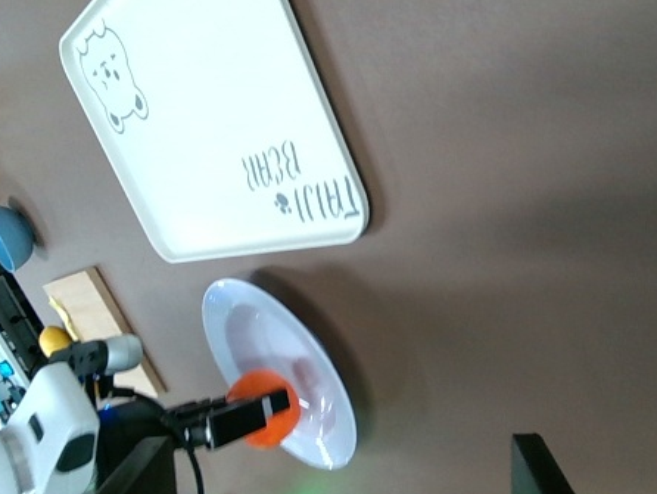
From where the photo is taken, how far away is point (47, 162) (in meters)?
0.882

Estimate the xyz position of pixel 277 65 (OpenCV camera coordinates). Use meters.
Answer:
(-0.036, -0.131, 0.414)

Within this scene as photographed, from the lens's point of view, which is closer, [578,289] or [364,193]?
[578,289]

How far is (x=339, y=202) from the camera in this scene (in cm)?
43.3

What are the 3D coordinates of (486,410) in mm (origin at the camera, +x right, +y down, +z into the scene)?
(120, 124, 424)

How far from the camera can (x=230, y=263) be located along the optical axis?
0.610m

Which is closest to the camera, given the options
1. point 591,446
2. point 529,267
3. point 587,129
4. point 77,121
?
point 587,129

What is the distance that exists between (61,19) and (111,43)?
0.376ft

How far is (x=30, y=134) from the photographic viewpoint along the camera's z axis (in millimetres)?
882

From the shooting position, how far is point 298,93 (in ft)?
1.352

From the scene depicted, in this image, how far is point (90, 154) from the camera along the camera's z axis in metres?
0.752

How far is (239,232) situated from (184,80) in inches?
5.78

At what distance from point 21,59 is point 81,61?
19.9 cm

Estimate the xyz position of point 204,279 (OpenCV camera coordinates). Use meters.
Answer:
(-0.142, 0.037, 0.675)

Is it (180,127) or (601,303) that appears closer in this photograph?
(601,303)

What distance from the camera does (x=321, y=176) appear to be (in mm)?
435

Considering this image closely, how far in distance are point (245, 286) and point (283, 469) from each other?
349 millimetres

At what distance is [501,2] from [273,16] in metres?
0.173

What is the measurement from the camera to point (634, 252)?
28.6cm

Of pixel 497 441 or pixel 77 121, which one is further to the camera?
pixel 77 121

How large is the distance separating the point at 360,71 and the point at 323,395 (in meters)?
0.322

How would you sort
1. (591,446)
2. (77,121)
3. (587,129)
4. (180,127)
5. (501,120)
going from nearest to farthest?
(587,129)
(501,120)
(591,446)
(180,127)
(77,121)

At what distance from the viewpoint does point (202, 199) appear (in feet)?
1.913
